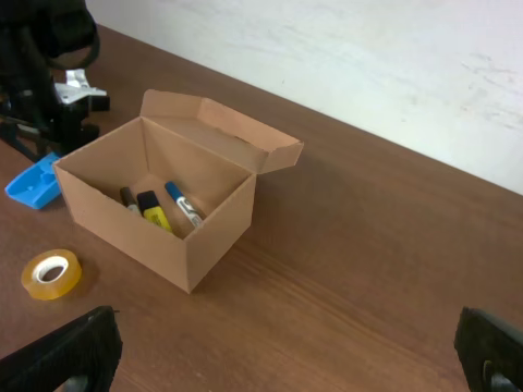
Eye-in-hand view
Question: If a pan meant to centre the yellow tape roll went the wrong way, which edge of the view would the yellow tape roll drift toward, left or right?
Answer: left

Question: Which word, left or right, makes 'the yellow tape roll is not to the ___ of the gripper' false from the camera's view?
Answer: left

